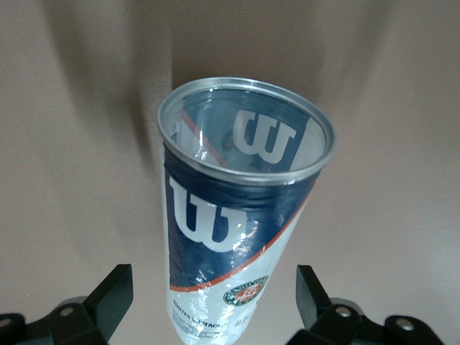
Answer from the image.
How far must I translate sideways so my jaws align with the open-topped can near column 237, row 216? Reply in plain English.
=> Something like 1.2 centimetres to the right.
how far is the open-topped can near column 237, row 216 off the gripper line vertically in the hand cam
Reply in plain English.
=> Jog 5.2 centimetres up.
